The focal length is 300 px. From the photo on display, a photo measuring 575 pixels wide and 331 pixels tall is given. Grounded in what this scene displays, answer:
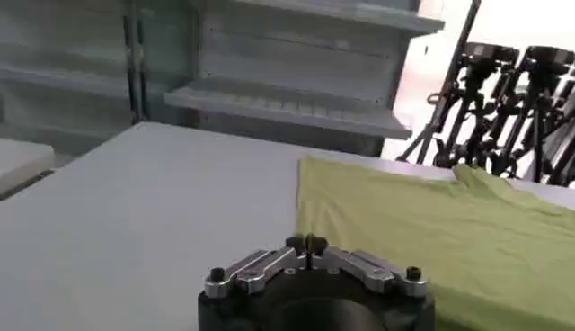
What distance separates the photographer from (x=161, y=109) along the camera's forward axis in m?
1.059

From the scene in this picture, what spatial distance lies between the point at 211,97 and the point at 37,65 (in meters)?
0.672

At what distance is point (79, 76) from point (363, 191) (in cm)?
110.6

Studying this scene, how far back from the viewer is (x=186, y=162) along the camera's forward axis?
0.478 m

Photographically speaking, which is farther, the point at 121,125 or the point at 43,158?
the point at 121,125

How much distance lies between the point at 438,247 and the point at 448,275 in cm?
4.9

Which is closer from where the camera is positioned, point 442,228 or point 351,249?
point 351,249

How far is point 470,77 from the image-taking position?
112.6 centimetres

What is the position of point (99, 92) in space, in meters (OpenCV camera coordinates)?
(-0.654, -0.266, 1.018)

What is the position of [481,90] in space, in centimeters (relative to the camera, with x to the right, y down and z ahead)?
(74.2, -30.3, 113.2)

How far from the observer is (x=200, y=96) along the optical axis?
1088mm

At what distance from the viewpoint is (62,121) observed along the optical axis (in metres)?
1.423

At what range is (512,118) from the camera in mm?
1208

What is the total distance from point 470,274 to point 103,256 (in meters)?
0.390

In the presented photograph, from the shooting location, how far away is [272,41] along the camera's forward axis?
4.210 ft

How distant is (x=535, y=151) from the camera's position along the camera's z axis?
128.3cm

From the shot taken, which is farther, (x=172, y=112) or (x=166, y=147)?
(x=172, y=112)
